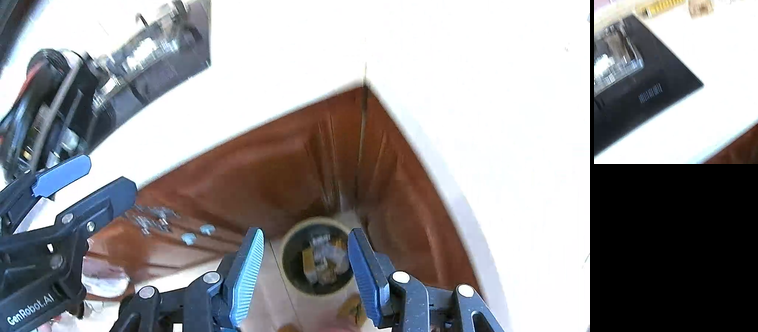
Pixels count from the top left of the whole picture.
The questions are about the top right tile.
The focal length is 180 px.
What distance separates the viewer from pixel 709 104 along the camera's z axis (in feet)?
0.936

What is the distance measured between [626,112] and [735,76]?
200mm

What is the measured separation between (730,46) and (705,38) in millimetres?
64

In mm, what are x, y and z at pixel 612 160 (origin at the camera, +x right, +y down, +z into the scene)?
(-104, 113, 257)

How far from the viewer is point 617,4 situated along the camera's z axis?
2.088 ft

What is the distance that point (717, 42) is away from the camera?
398 mm

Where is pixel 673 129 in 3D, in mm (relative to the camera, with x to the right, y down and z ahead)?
(-5, 69, 270)

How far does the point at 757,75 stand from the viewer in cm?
30.7

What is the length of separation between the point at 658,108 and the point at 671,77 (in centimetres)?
7.0

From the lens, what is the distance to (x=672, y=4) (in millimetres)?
573

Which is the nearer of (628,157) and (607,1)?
(628,157)

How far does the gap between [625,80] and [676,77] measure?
10.6 centimetres

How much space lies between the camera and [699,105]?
28.9 centimetres

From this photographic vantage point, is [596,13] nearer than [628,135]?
No

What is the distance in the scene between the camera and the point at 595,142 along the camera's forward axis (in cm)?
28.6

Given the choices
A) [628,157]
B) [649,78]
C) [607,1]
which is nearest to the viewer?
[628,157]

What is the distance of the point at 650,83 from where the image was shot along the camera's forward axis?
345 mm

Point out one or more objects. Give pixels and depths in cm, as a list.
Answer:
- black hob [612,98]: 34.1 cm
- white counter [756,56]: 34.3 cm
